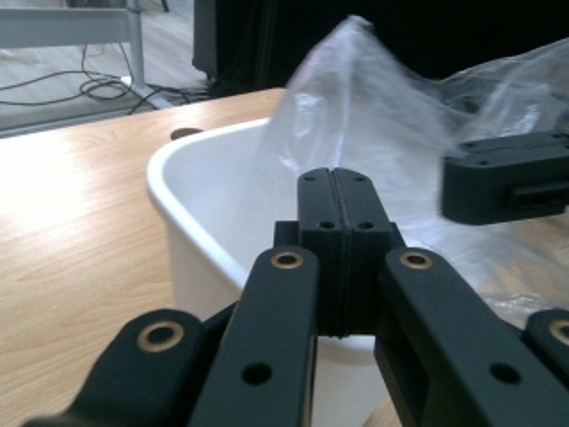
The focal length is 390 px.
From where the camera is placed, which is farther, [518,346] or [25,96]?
[25,96]

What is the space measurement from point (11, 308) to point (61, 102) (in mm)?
1830

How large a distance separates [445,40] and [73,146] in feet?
3.069

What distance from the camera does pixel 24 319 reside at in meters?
0.264

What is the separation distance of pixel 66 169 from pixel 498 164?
1.315ft

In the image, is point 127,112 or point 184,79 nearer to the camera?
point 127,112

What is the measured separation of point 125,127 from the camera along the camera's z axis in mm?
487

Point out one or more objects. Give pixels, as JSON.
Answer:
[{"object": "clear plastic bag", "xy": [393, 116]}]

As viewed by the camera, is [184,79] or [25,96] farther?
[184,79]

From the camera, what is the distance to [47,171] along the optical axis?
0.393 meters

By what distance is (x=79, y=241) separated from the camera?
32.6cm

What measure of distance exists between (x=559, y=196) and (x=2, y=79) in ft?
7.706

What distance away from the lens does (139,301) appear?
0.287m

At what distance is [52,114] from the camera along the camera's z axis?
5.596 feet

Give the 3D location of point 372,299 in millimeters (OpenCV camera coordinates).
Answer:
(20, 20, 87)

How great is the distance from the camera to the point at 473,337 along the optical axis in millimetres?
54

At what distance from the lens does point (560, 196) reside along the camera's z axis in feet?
0.401

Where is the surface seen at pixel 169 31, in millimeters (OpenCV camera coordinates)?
(-831, -1328, 2852)
